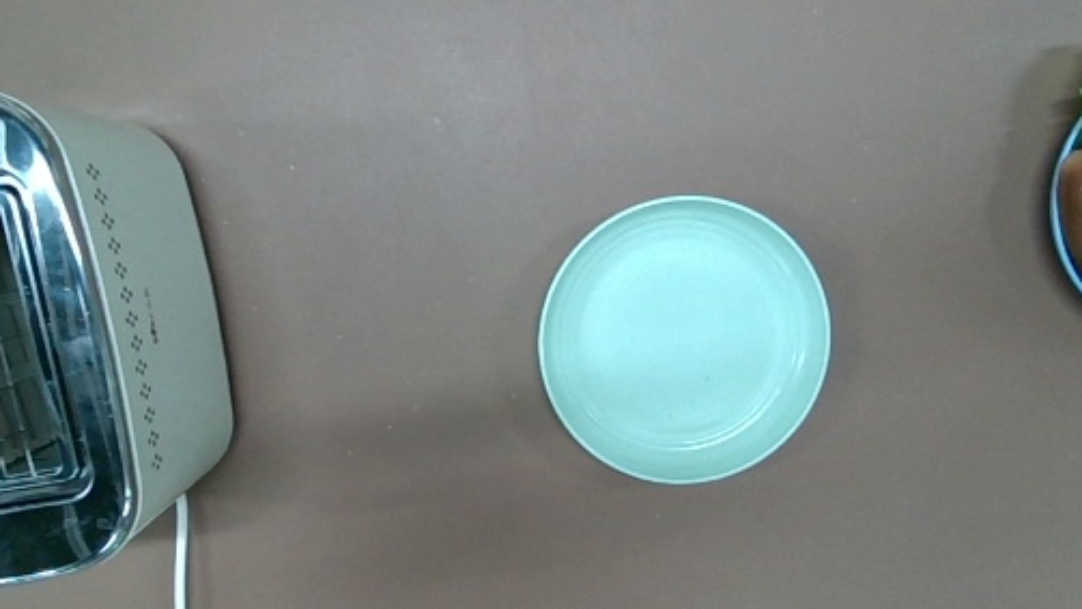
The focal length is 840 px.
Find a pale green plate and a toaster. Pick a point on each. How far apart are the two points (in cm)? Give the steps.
Pale green plate: at (685, 330), depth: about 58.5 cm
Toaster: at (44, 231), depth: about 40.4 cm
Offset across the image: about 35.8 cm
Depth offset = 58.5 - 40.4 = 18.1 cm
Distance = sqrt(offset across the image^2 + depth offset^2) = sqrt(35.8^2 + 18.1^2) = 40.1 cm
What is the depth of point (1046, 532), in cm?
60.5
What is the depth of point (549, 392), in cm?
57.1
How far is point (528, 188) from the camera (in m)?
0.579
